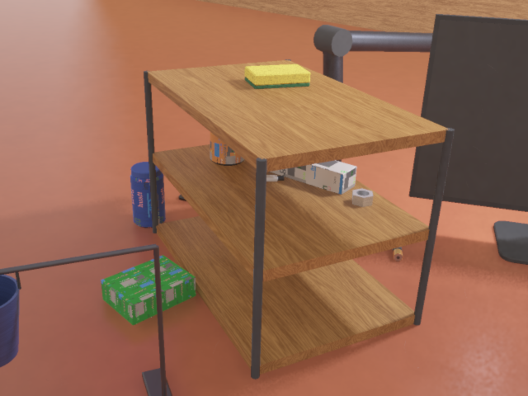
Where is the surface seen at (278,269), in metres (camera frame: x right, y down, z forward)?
(0.019, 0.095, 0.789)

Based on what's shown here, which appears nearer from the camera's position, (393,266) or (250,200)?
(250,200)

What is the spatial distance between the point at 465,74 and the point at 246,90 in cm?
43.0

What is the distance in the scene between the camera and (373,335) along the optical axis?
935 mm

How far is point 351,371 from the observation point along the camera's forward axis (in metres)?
0.86

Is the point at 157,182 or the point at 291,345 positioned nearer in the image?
the point at 291,345

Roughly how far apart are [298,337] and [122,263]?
39.1 centimetres

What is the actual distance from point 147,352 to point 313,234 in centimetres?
30.6

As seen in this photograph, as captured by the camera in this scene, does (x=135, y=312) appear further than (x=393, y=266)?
No

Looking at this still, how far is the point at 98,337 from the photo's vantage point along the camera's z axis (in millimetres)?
918

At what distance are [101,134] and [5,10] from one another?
2.63 meters

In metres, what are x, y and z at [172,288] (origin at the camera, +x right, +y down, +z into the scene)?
(-0.152, 0.149, 0.978)

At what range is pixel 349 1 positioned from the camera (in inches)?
143.69

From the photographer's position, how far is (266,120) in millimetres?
841

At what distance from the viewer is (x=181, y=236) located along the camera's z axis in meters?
1.18

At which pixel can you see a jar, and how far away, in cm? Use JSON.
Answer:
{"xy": [144, 195], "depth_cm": 120.2}

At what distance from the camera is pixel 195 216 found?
1295mm

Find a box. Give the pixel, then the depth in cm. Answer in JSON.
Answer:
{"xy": [140, 289], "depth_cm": 96.6}

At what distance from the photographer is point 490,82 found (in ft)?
3.63
